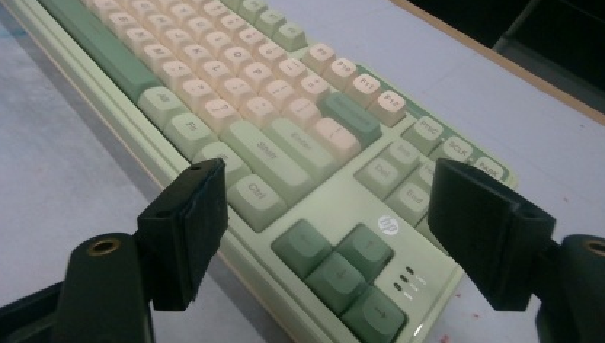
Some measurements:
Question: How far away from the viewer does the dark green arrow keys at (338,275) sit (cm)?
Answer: 11.9

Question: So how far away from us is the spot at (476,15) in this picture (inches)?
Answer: 56.2

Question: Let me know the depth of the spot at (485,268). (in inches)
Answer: 3.0

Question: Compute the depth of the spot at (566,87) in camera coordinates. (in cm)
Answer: 131.3

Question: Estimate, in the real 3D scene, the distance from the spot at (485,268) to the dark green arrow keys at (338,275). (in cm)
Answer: 5.5

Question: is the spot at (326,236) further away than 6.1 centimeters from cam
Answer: Yep.

